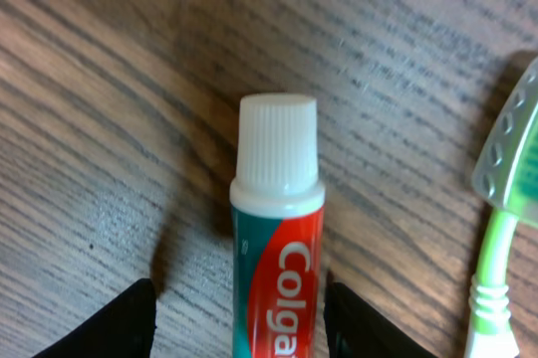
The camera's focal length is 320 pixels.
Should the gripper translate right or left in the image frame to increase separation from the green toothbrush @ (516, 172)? left
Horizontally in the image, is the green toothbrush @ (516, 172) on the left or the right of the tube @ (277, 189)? right
